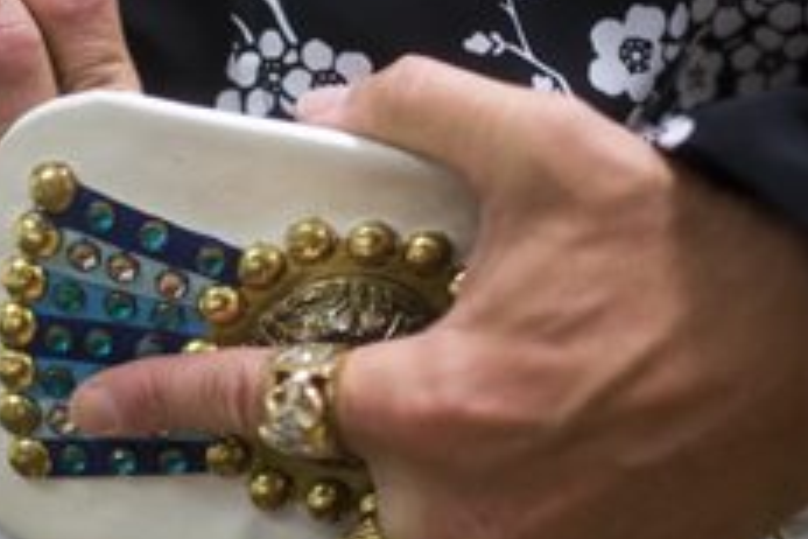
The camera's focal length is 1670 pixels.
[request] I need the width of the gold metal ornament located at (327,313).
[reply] 7.3cm.
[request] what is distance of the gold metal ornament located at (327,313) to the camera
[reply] 41.5cm.
